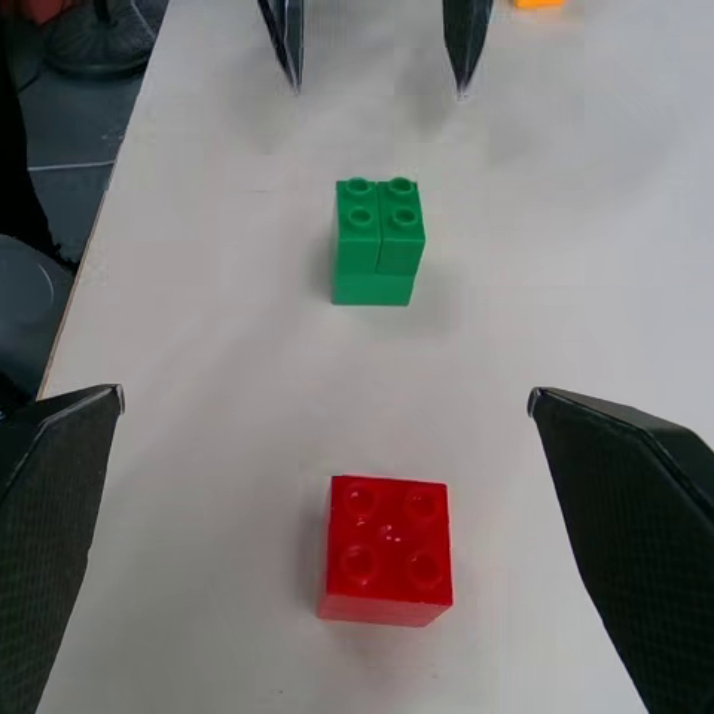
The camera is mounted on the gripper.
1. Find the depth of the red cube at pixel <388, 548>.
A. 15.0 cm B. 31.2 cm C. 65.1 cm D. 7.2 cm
A
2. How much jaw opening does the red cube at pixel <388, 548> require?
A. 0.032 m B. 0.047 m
A
